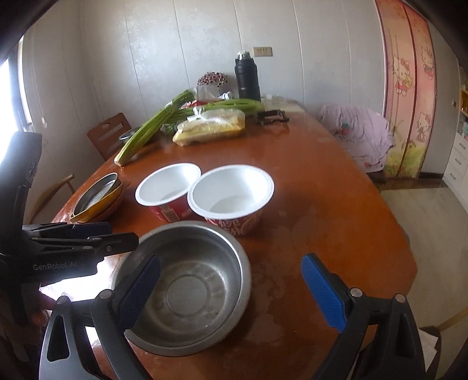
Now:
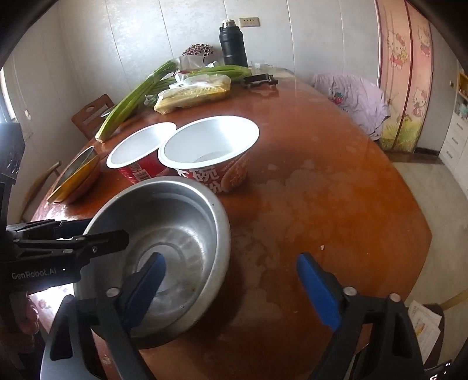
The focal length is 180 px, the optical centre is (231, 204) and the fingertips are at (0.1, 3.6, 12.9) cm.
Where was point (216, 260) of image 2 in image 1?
[241, 290]
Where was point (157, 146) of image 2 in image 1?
[185, 190]
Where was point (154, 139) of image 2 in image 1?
[180, 180]
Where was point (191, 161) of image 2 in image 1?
[218, 211]
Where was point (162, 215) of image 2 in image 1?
[189, 252]
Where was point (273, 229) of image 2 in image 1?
[281, 267]
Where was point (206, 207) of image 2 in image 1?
[229, 248]
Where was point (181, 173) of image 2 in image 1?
[208, 219]
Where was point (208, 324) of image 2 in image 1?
[228, 339]
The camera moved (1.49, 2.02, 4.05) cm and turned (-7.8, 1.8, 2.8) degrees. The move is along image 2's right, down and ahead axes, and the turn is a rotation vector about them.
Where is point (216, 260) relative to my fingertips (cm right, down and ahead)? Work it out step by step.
Same point in image 1: (241, 290)
Lens distortion: too large to triangulate
Estimated depth ≈ 9.9 cm
Right of the camera ≈ -0.9 cm
Down from the camera ≈ 3.2 cm
From the fingertips = (right, down, depth) - fingertips = (-0.9, 3.2, 9.9) - (0.1, 3.6, 12.9) = (-1.0, -0.4, -3.0) cm
Between the fingers? maybe
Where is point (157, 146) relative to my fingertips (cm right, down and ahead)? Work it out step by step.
Same point in image 1: (185, 190)
Lens distortion: too large to triangulate
Estimated depth ≈ 18.5 cm
Right of the camera ≈ -8.5 cm
Down from the camera ≈ -6.6 cm
From the fingertips = (right, down, depth) - fingertips = (-8.5, -6.6, 18.5) - (0.1, 3.6, 12.9) = (-8.6, -10.2, 5.6) cm
Between the fingers? no
